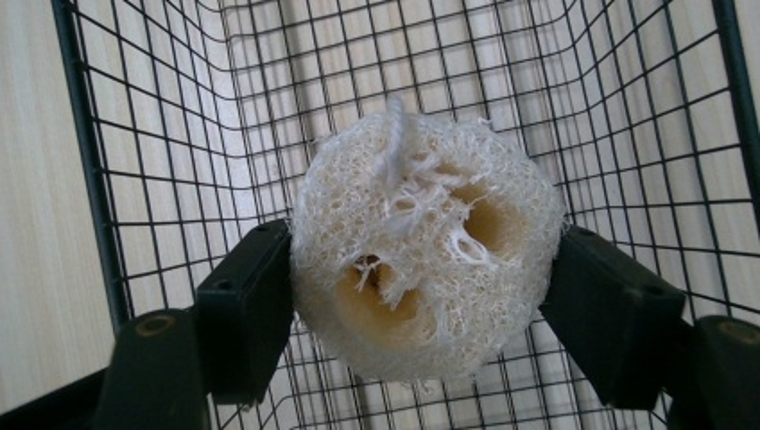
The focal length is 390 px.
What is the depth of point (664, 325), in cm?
6.2
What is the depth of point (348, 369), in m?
0.17
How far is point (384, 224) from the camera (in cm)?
6.9
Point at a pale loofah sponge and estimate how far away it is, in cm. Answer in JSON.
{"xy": [429, 212], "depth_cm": 7.0}
